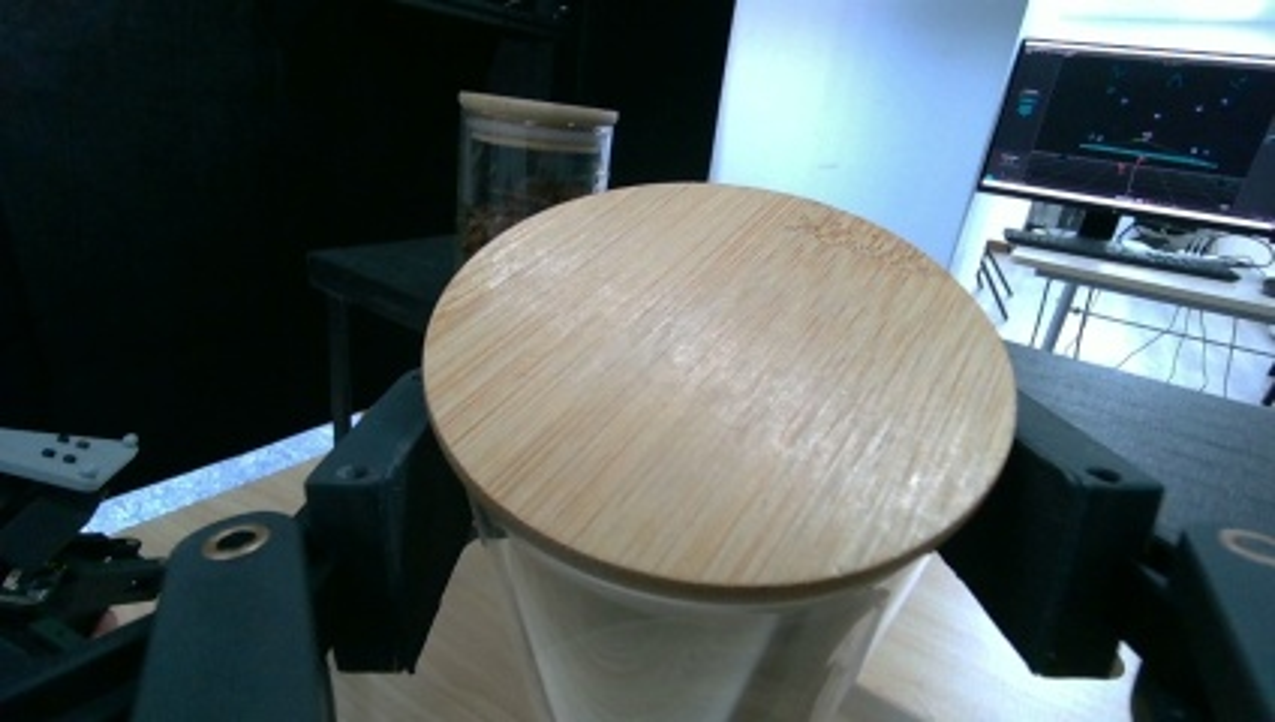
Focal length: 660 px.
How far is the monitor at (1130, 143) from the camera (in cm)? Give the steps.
Physical size ≈ 36.3 cm
Edges: (1125, 214), (1137, 49)
Apparent size = √((1137 - 1125)² + (214 - 49)²) = 165 px
Depth = focal length × physical size / apparent size = 660 × 36.3 / 165 = 145.2 cm
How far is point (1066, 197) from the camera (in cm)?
158.5
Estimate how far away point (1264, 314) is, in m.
1.180
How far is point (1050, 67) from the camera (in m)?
1.521
